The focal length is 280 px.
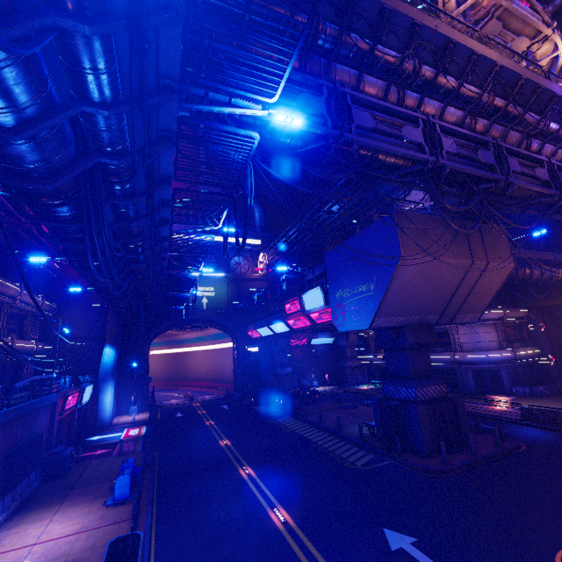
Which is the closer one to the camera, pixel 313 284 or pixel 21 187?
pixel 21 187

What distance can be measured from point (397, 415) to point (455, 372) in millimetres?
21303

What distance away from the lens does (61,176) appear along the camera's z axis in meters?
6.10

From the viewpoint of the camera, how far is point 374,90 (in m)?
12.3

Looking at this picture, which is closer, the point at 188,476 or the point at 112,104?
the point at 112,104

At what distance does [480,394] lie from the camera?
31391 mm

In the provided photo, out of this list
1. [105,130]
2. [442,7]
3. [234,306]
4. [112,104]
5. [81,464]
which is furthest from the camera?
[234,306]

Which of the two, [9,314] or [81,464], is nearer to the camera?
[81,464]

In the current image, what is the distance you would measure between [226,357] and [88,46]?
5175 centimetres

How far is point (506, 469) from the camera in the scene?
14195 millimetres

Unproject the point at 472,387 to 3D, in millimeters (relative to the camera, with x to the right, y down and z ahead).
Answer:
(21818, 12132, 31953)

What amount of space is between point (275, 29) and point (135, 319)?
25144mm

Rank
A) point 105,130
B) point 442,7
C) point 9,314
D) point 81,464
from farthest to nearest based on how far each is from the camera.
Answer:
point 9,314
point 81,464
point 442,7
point 105,130

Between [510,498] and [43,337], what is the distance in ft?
138

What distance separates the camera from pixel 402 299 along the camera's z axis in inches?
663

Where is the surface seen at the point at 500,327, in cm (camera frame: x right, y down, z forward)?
(2505, 535, 3200)

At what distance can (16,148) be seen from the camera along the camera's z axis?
512 cm

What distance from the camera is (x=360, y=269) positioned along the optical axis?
18.0 meters

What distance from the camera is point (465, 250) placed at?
17.2m

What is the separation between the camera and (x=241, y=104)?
7.27 meters

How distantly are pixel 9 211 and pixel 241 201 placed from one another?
4964 cm

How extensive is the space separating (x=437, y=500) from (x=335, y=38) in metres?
19.1

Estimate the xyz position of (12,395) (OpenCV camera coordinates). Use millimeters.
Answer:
(-13246, 5658, 13875)
